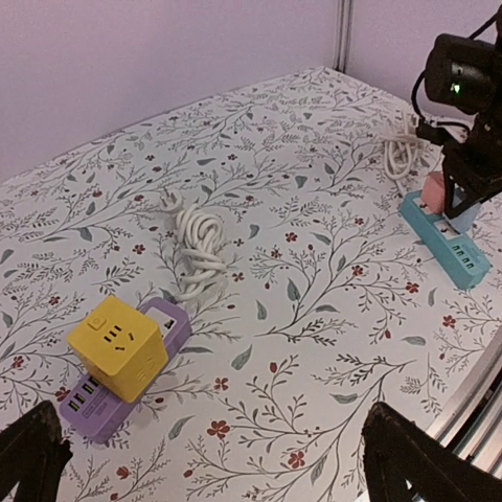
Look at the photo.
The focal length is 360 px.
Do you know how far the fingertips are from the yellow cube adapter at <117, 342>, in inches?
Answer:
7.6
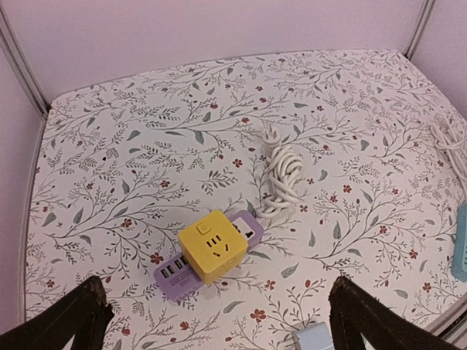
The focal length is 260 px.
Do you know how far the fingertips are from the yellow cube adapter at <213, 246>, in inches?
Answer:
7.4
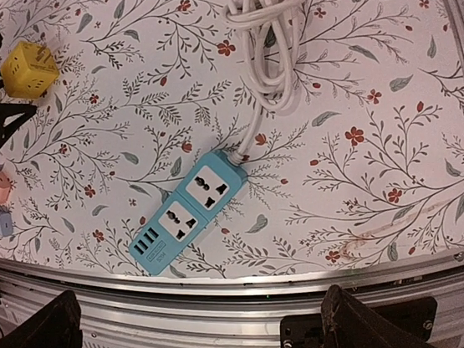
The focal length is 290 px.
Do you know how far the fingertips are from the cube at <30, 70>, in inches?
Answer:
14.1
